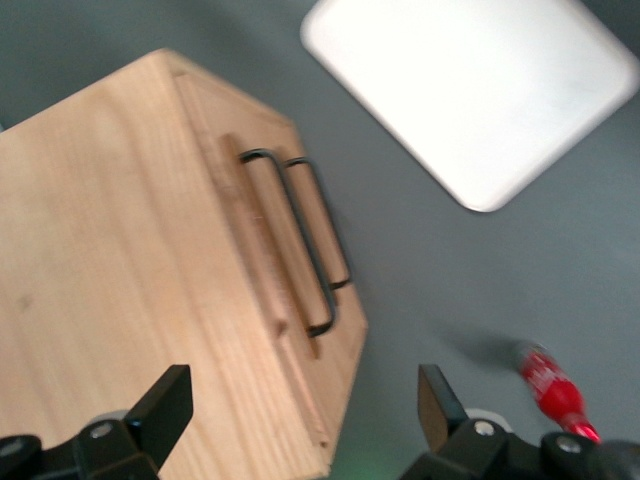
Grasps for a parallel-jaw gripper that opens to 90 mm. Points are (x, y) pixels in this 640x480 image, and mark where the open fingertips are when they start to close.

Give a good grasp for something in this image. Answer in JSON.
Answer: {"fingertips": [[541, 425], [597, 402]]}

